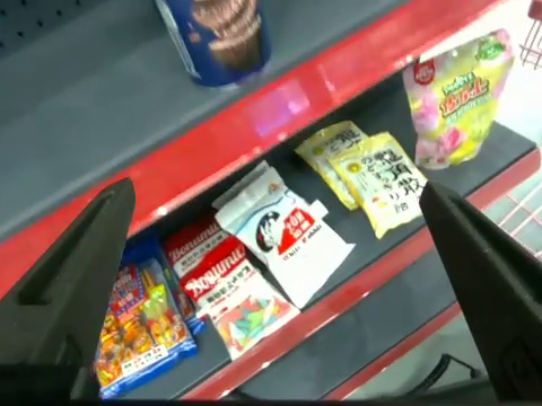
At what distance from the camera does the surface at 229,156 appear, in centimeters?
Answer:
26 centimeters
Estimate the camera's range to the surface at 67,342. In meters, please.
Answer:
0.08 meters
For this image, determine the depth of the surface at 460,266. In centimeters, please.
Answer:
11 centimeters
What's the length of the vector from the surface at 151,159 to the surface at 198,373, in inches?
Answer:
17 inches
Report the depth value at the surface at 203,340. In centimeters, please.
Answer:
57 centimeters
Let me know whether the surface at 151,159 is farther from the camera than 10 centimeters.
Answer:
yes
